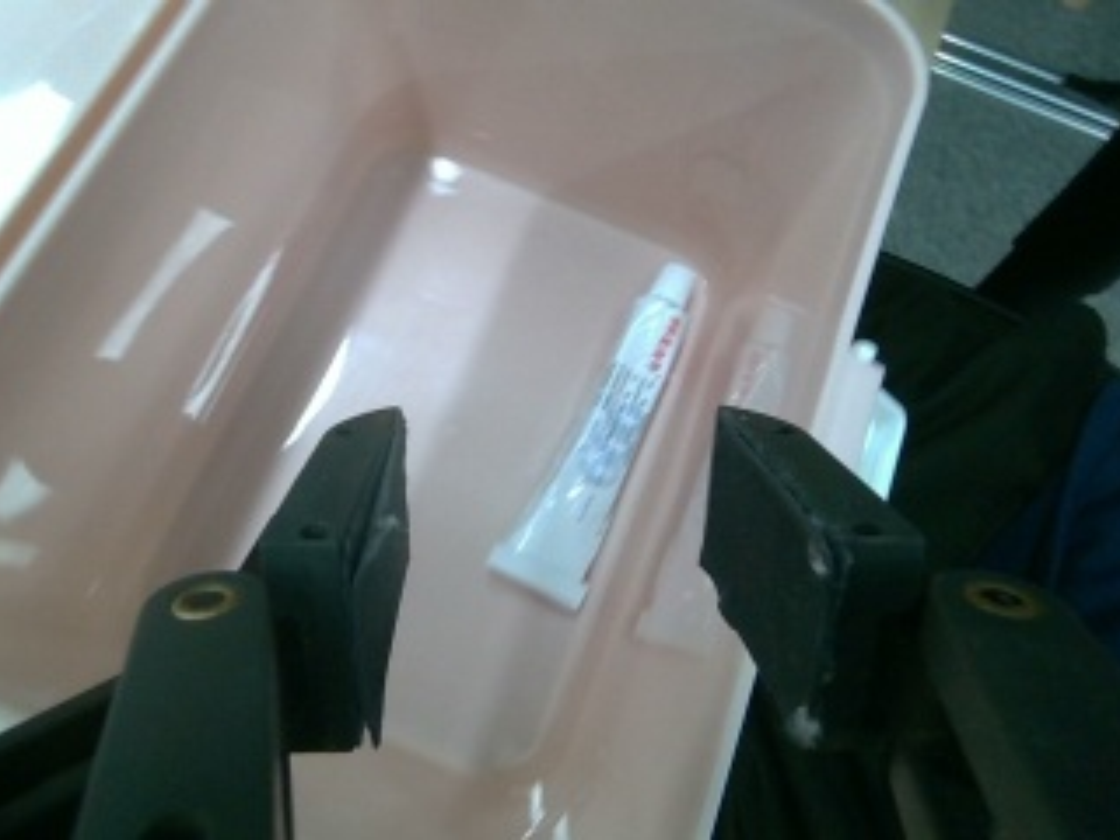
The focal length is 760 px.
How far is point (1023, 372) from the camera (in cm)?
33.2
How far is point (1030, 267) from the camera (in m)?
0.473
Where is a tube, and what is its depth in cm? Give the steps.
Pixel: (603, 435)
Edges: (532, 587), (691, 287)
Span in pixels = sqrt((691 - 532)**2 + (587 - 287)**2) = 340 px
True span ~ 12.5 cm
Distance from the camera = focal length * true span / span in pixels = 760 * 12.5 / 340 = 27.9 cm
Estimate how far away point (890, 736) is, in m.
0.073
